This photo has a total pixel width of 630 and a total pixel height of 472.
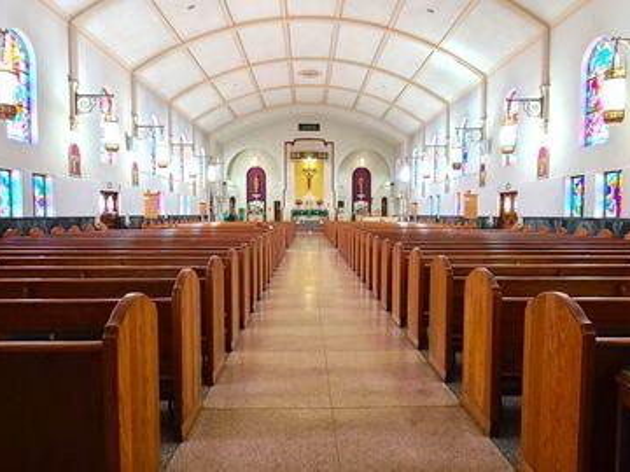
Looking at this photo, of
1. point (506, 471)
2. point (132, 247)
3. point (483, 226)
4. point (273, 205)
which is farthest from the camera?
point (273, 205)

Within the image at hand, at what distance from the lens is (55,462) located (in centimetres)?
164

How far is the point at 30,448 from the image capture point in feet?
5.35

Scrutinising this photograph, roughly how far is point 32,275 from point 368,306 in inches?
135

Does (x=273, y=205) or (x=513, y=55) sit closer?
(x=513, y=55)

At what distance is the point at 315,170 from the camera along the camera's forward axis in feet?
90.8

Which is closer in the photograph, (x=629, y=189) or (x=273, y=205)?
(x=629, y=189)

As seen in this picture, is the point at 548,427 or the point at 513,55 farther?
the point at 513,55

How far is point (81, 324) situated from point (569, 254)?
4.05 meters

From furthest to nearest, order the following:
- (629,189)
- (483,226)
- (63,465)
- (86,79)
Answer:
(483,226), (86,79), (629,189), (63,465)

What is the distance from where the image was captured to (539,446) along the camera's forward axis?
6.60 ft

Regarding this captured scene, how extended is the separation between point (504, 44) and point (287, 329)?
10.3 m

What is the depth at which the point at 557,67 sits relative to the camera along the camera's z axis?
1089cm

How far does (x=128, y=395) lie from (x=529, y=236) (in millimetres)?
7019

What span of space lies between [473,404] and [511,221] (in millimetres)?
11128

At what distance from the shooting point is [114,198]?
13.8m

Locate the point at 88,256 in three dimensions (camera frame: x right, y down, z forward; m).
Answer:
(-1.82, 0.16, 4.46)

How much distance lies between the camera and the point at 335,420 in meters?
2.78

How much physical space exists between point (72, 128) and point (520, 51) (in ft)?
32.4

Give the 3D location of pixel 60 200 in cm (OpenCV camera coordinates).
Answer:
(-496, -70, 1086)

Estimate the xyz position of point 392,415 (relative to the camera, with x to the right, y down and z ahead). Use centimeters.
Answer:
(40, 92, 284)

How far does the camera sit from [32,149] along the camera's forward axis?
982cm

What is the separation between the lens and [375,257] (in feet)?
22.2
